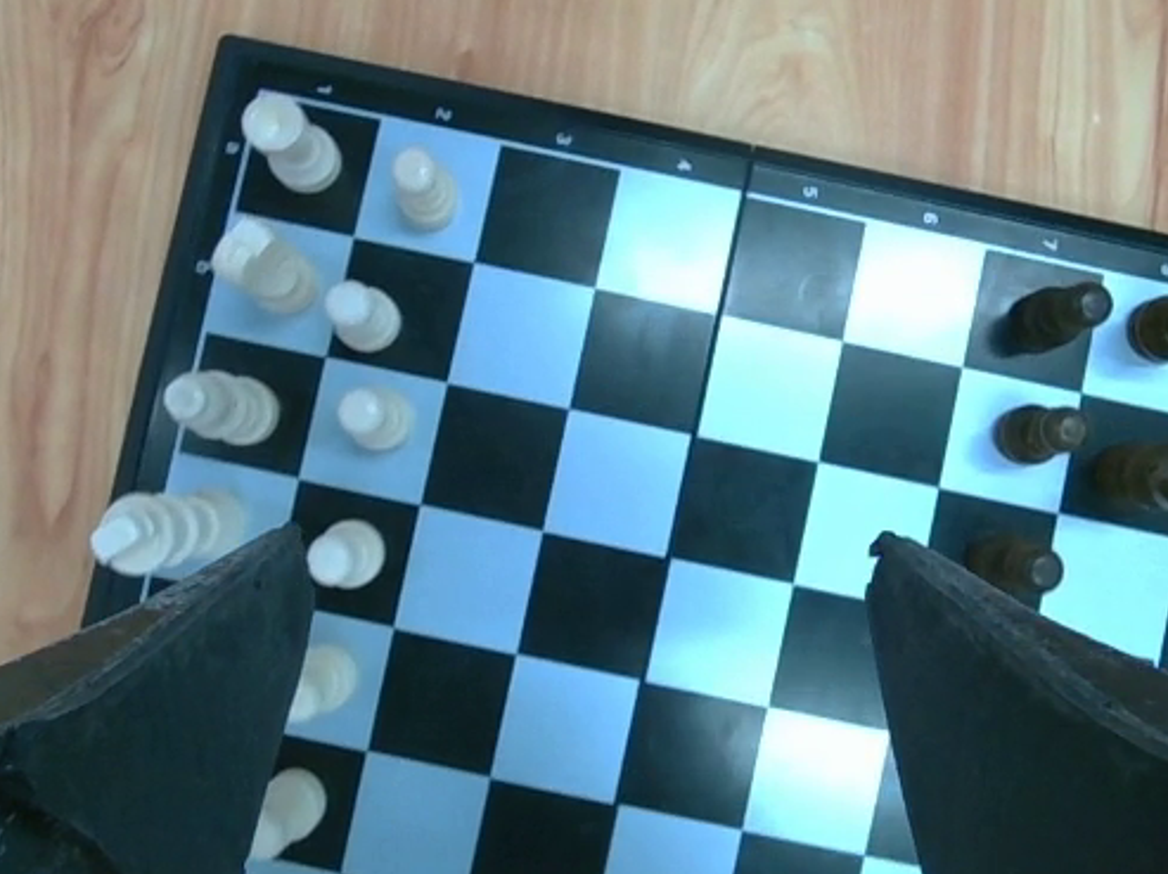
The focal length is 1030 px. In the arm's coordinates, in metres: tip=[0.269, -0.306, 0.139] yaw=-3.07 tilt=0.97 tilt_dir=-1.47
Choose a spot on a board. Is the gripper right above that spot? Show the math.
Board: pixel (702, 368)
Spot straight below the gripper: (607, 537)
Gap right in the picture ~ 0.023 m
Gap up in the picture ~ 0.043 m
Picture right, in the arm's axes = (cos(yaw), sin(yaw)) = (cos(-3.07), sin(-3.07)) = (-0.997, -0.072)
Picture up, in the arm's axes = (-sin(yaw), cos(yaw)) = (0.072, -0.997)
Move = gap right * picture right + gap up * picture up = 0.023 * (-0.997, -0.072) + 0.043 * (0.072, -0.997) = (-0.020, -0.045) m
Goal = tip + move = (0.269, -0.306) + (-0.020, -0.045) = (0.249, -0.351) m
Length of the move = sqrt((-0.020)**2 + (-0.045)**2) = 0.049 m
Lined up (within 0.02 m)? 0.049 >= 0.02, so no
